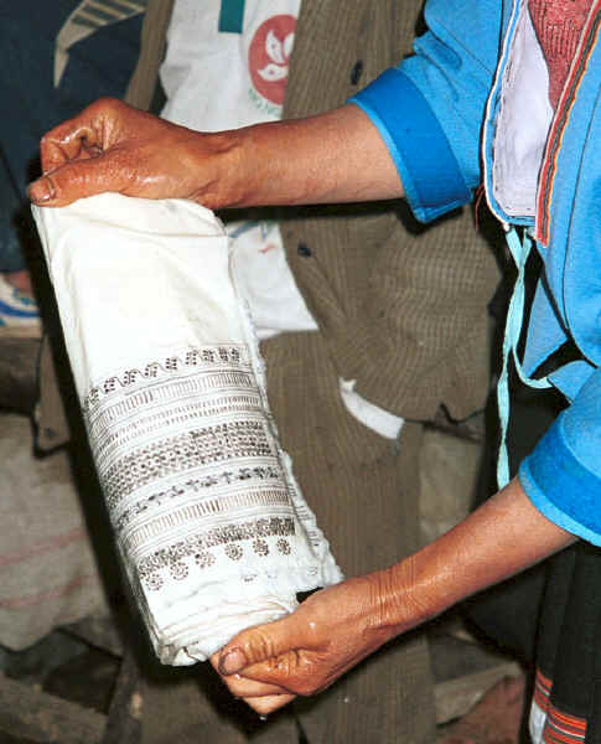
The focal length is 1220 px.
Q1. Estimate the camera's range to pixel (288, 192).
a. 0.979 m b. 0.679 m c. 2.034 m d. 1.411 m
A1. a.

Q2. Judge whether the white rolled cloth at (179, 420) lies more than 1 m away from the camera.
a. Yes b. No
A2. b.

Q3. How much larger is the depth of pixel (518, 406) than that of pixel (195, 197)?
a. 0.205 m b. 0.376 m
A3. a.

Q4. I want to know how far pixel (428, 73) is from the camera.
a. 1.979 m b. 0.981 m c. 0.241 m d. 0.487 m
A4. b.

